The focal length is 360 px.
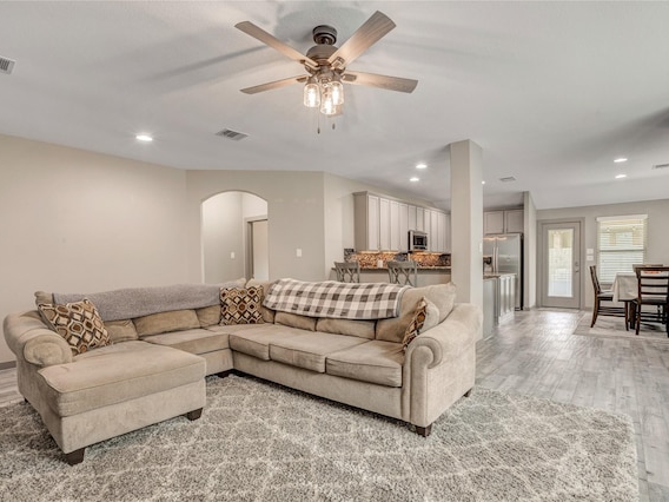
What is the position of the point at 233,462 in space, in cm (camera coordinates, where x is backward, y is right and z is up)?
(-207, -56, -118)

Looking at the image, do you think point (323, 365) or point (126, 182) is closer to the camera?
point (323, 365)

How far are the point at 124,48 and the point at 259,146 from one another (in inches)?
85.4

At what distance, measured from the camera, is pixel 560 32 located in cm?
218

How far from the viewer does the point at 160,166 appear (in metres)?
5.39

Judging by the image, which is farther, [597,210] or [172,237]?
[597,210]

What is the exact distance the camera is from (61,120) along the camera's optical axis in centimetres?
368

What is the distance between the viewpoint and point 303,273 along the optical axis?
228 inches

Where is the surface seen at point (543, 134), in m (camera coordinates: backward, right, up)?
(-4.00, 2.35, 1.30)

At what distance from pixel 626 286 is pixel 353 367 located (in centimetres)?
559

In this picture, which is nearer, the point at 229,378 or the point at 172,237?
the point at 229,378

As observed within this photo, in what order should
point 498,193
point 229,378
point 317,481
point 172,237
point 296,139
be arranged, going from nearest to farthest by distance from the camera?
point 317,481
point 229,378
point 296,139
point 172,237
point 498,193

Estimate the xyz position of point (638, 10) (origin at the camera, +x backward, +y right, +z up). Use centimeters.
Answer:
(-196, 170, 134)

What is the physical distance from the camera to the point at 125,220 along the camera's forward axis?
5.01 metres

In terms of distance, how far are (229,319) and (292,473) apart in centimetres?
218

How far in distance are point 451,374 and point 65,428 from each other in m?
2.37

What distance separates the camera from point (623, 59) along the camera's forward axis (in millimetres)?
2467

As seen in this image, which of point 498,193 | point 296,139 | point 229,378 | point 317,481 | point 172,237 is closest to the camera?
point 317,481

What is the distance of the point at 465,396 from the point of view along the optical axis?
289 centimetres

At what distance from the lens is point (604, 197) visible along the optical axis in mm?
7276

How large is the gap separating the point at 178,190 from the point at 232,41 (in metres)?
3.64

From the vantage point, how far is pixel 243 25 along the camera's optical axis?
5.88 ft

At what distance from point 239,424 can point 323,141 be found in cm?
313
